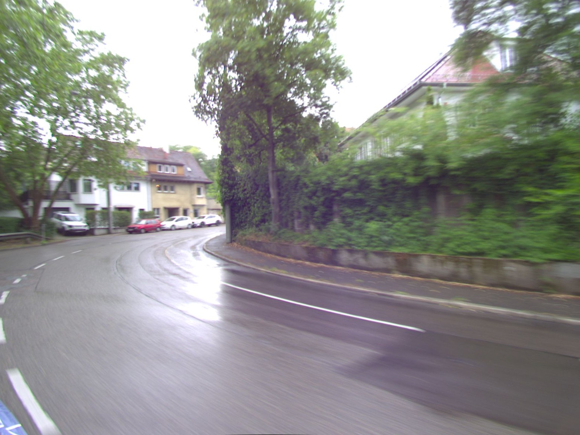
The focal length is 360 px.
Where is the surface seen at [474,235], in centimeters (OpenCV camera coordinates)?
(425, 40, 860)

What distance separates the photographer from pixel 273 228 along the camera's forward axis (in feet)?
47.4

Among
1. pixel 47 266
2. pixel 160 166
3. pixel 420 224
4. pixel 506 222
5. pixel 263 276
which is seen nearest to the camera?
pixel 506 222

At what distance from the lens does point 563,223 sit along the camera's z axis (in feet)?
25.8

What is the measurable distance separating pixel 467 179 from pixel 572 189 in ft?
6.71

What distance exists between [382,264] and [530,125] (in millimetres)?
4467

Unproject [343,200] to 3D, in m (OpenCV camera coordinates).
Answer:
(1.71, -0.54, 11.88)

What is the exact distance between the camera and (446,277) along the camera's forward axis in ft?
28.2

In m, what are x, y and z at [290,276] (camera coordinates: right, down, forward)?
(-0.01, 1.63, 10.25)

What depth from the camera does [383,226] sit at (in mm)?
10788

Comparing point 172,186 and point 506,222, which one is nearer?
point 506,222

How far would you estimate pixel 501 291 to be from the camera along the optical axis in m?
7.79

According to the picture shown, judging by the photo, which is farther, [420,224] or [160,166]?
[160,166]

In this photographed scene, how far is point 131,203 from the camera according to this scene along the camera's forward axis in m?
41.1

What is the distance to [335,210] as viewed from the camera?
12.1 meters

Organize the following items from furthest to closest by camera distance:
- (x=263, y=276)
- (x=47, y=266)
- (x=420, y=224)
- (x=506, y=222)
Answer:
(x=47, y=266), (x=263, y=276), (x=420, y=224), (x=506, y=222)

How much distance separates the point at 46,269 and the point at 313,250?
9489 mm

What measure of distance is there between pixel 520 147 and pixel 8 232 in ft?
97.0

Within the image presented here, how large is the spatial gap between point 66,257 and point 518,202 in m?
18.0

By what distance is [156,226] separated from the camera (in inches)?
1474

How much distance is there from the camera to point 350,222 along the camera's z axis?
11.5 meters

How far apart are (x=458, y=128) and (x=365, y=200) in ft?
10.9

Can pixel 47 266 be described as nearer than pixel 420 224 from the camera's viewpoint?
No
